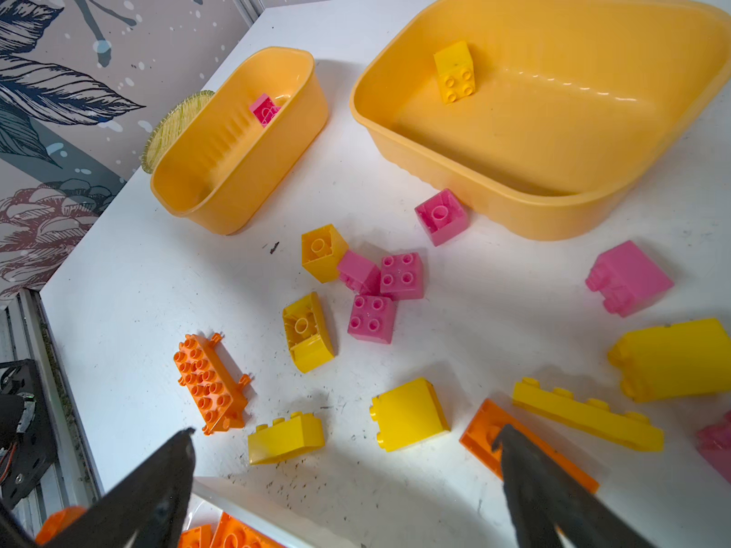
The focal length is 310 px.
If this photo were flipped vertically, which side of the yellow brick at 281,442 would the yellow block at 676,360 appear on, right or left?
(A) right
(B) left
A

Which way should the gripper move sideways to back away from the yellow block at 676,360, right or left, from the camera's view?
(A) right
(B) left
B

